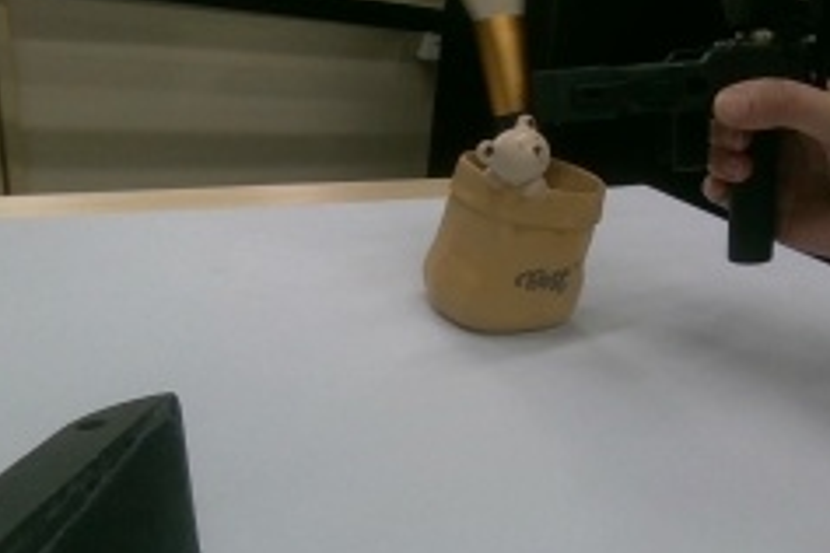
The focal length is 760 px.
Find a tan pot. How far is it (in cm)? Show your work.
Pixel: (506, 257)
Edges: (444, 227), (583, 262)
Apparent size = sqrt((583 - 444)^2 + (262 - 227)^2) = 143 px
True size: about 7.2 cm
Depth = focal length * true size / apparent size = 760 * 7.2 / 143 = 38.3 cm
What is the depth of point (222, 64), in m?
1.527
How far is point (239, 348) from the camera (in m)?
0.326
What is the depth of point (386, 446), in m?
0.282
